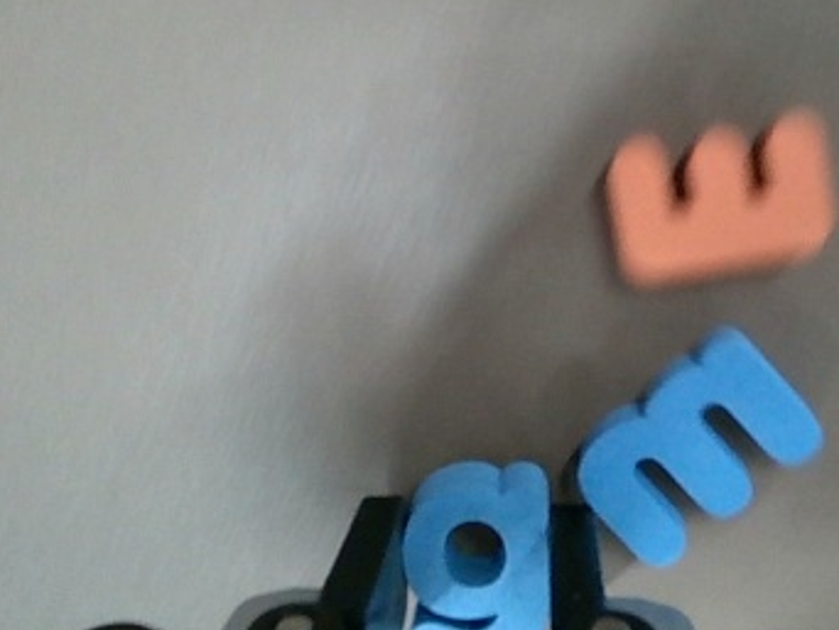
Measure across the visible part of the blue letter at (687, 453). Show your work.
Actual size ≈ 3.6 cm
Edge pixels: (605, 519), (784, 378)
Apparent size = √((784 - 605)² + (519 - 378)²) = 228 px
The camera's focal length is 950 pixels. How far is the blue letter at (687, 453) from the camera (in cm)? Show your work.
Depth = focal length · actual size / apparent size = 950 · 3.6 / 228 = 15.0 cm
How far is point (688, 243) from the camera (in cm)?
14.1
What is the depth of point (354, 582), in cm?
13.2
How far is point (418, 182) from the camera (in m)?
0.15
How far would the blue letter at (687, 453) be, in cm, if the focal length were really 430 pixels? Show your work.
Depth = focal length · actual size / apparent size = 430 · 3.6 / 228 = 6.8 cm
